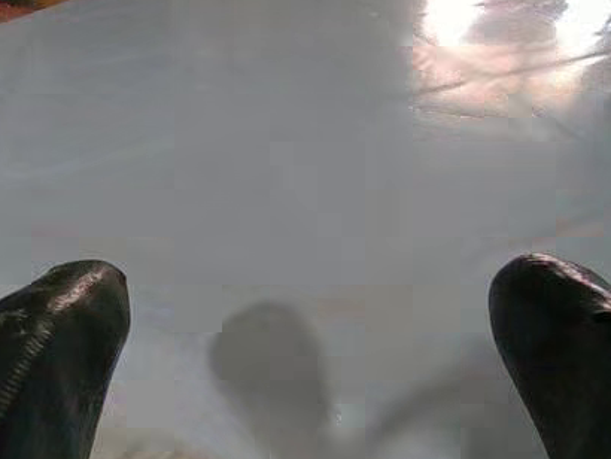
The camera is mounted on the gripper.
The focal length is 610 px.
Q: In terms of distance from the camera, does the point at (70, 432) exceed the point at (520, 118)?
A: No
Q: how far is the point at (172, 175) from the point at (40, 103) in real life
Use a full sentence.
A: The estimated distance from the point at (172, 175) to the point at (40, 103) is 107 mm.
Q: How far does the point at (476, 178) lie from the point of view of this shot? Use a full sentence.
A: The z-distance from the camera to the point at (476, 178) is 240 mm.
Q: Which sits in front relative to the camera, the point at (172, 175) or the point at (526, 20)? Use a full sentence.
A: Of the point at (172, 175) and the point at (526, 20), the one in front from the camera's view is the point at (172, 175).
